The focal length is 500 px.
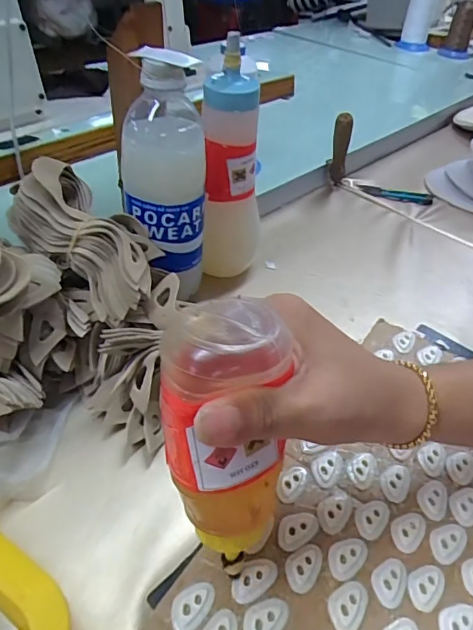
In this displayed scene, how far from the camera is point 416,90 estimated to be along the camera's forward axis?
1.015 m

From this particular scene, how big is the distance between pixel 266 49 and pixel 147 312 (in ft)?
3.009

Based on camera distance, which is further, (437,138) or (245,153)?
(437,138)

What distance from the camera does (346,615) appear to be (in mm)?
250

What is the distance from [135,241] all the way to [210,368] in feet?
0.739

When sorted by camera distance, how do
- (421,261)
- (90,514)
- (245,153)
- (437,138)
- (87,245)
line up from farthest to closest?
1. (437,138)
2. (421,261)
3. (245,153)
4. (87,245)
5. (90,514)

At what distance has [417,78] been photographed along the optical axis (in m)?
1.017

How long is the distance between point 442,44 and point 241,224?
880 millimetres

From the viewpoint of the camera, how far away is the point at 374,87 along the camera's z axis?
3.357 feet

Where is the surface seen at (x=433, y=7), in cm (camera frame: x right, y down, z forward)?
(42.4, -66.4, 108.9)

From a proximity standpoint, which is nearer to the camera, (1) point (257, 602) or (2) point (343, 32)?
(1) point (257, 602)

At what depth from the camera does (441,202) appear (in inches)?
25.46

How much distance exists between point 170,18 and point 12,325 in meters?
0.620

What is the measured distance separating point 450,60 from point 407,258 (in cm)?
79.1

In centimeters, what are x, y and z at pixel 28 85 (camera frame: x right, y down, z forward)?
(-24.7, -27.2, 59.8)

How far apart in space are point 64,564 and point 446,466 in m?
0.236

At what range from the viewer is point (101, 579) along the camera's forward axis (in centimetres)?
28.1

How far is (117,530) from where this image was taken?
304 mm

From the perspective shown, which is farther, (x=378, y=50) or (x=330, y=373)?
(x=378, y=50)

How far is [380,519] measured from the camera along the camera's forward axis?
28.9cm

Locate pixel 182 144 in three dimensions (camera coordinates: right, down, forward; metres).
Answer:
(-0.040, -0.125, 0.370)

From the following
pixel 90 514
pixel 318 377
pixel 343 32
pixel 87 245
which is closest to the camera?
pixel 318 377

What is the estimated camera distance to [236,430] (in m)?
0.185
